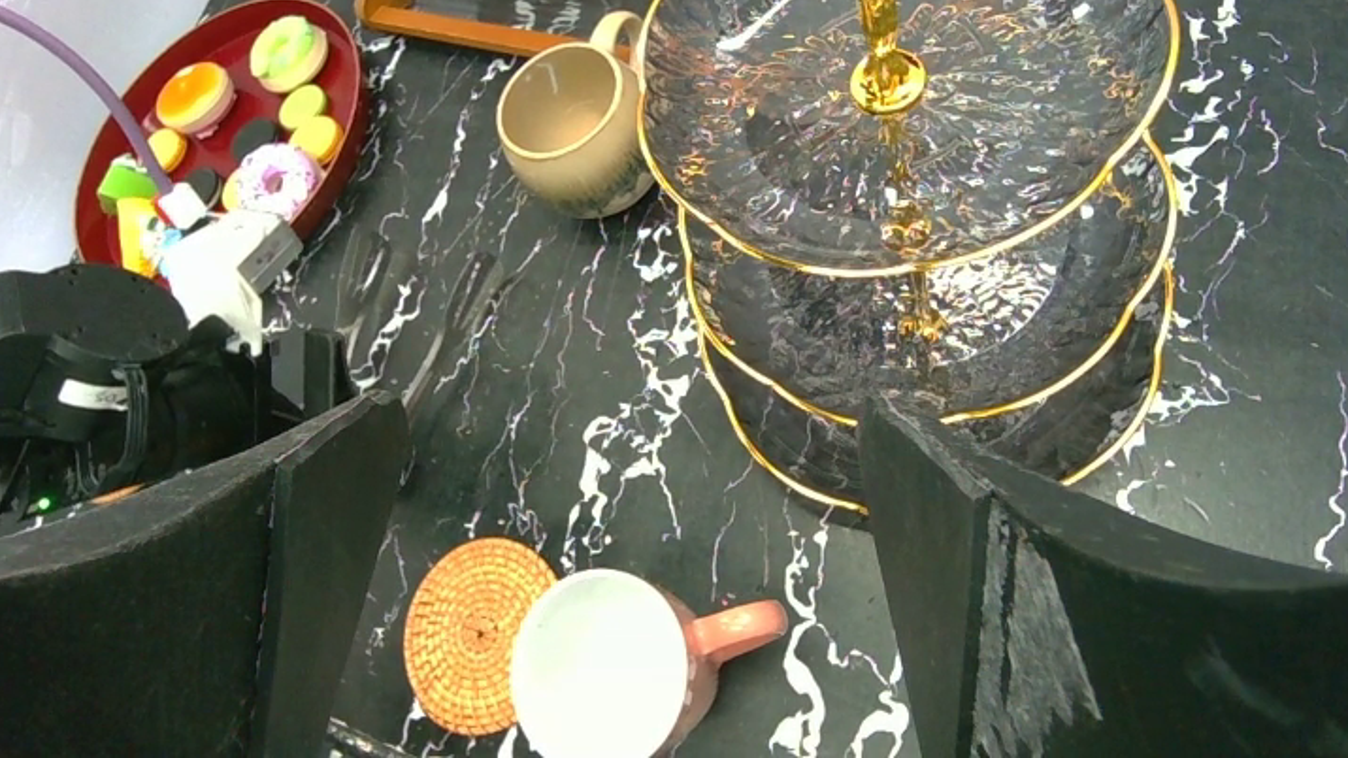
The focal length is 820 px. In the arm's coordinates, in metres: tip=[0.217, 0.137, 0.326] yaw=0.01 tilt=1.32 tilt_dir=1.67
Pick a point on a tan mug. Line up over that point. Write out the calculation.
Tan mug: pixel (570, 98)
Going straight down, the gripper lands at: (860, 587)
Gap right in the image ≈ -0.141 m
Gap up in the image ≈ 0.300 m
Image right, in the arm's axes = (cos(yaw), sin(yaw)) = (cos(0.01), sin(0.01)) = (1.000, 0.010)
Image up, in the arm's axes = (-sin(yaw), cos(yaw)) = (-0.010, 1.000)
Move = gap right × image right + gap up × image up = -0.141 × (1.000, 0.010) + 0.300 × (-0.010, 1.000) = (-0.144, 0.299) m
New position = tip + move = (0.217, 0.137) + (-0.144, 0.299) = (0.073, 0.436) m
Distance to move = √((-0.144)² + 0.299²) = 0.332 m
Lined up before the move (within 0.02 m)? 0.332 ≥ 0.02, so no
